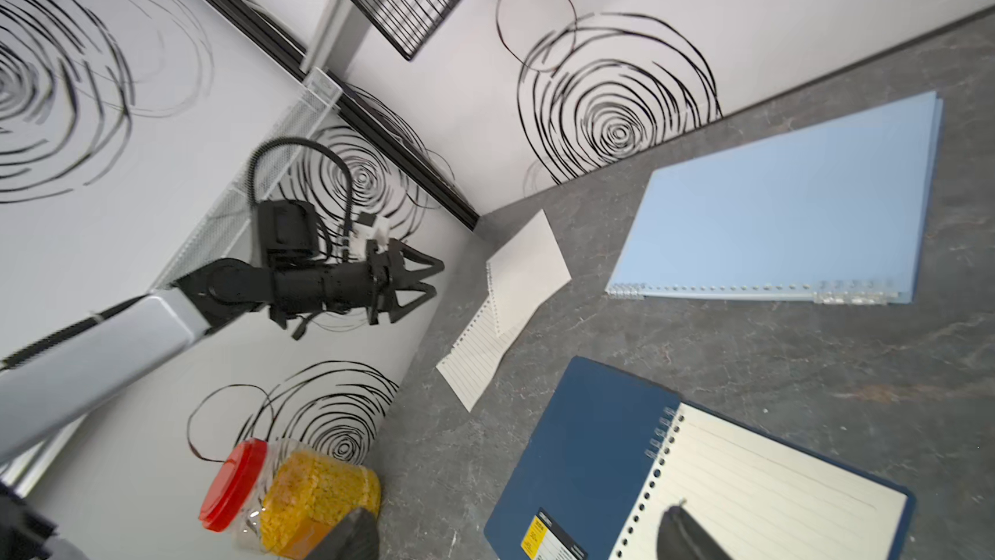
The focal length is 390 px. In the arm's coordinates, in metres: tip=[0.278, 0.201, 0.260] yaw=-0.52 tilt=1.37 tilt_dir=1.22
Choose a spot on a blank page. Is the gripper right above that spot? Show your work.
Blank page: pixel (805, 521)
Going straight down, the gripper lands: below the image
Offset right in the image ~ 0.032 m
Offset up in the image ~ 0.063 m
Image right, in the arm's axes = (cos(yaw), sin(yaw)) = (cos(-0.52), sin(-0.52)) = (0.868, -0.497)
Image up, in the arm's axes = (-sin(yaw), cos(yaw)) = (0.497, 0.868)
Move = offset right * image right + offset up * image up = 0.032 * (0.868, -0.497) + 0.063 * (0.497, 0.868) = (0.059, 0.039) m
New position = tip + move = (0.278, 0.201) + (0.059, 0.039) = (0.337, 0.240) m
Length of the move = sqrt(0.059**2 + 0.039**2) = 0.071 m
Lined up (within 0.02 m)? 0.071 >= 0.02, so no
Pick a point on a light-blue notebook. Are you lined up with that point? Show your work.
Light-blue notebook: pixel (790, 216)
Going straight down, the gripper lands: below the image
Offset right in the image ~ 0.134 m
Offset up in the image ~ 0.279 m
Image right, in the arm's axes = (cos(yaw), sin(yaw)) = (cos(-0.52), sin(-0.52)) = (0.868, -0.497)
Image up, in the arm's axes = (-sin(yaw), cos(yaw)) = (0.497, 0.868)
Move = offset right * image right + offset up * image up = 0.134 * (0.868, -0.497) + 0.279 * (0.497, 0.868) = (0.255, 0.176) m
New position = tip + move = (0.278, 0.201) + (0.255, 0.176) = (0.533, 0.377) m
Length of the move = sqrt(0.255**2 + 0.176**2) = 0.310 m
Lined up (within 0.02 m)? 0.310 >= 0.02, so no
